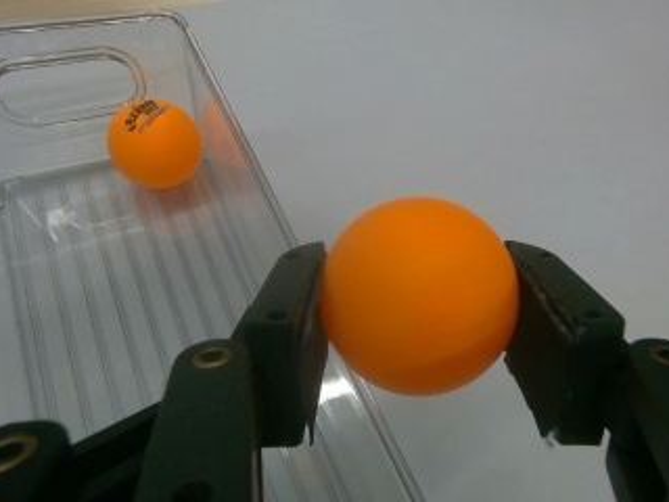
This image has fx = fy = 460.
the orange ball at x=417, y=295 distance from viewpoint	6.7 cm.
deeper object, the spot at pixel x=118, y=264 vs the spot at pixel x=345, y=446	The spot at pixel x=118, y=264.
the spot at pixel x=42, y=116 distance from lens	24.1 cm.
lens-to-spot at pixel x=293, y=425 distance	7.4 cm.
how much farther the spot at pixel x=233, y=203 is than the spot at pixel x=9, y=375	5.2 cm.
